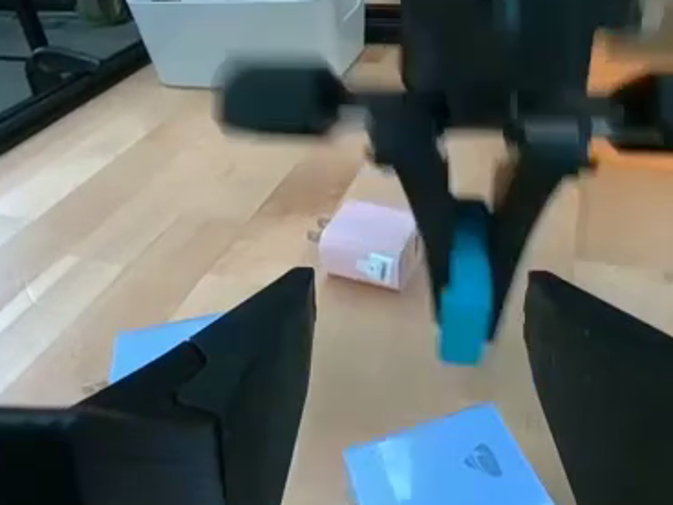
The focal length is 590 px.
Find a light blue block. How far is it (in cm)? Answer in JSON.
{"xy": [448, 467], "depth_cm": 18.8}
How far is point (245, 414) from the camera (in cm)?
6.6
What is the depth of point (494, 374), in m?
0.249
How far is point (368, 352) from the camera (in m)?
0.266
